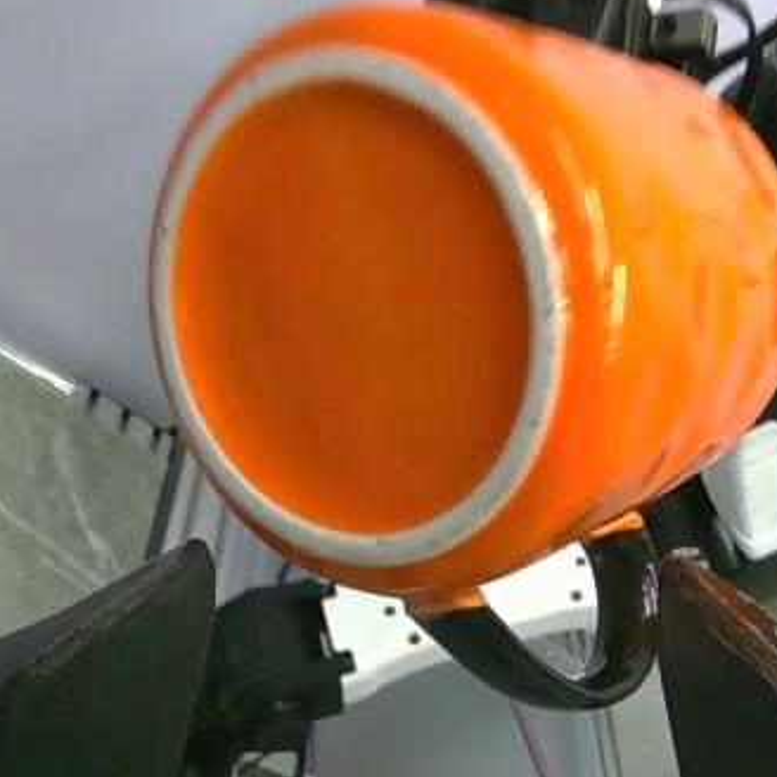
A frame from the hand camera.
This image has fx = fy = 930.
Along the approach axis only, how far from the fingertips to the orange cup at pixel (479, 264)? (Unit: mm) 12 mm or so.
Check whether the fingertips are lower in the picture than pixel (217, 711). No.
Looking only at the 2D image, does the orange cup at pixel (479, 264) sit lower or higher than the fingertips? The orange cup at pixel (479, 264) is higher in the 2D image.
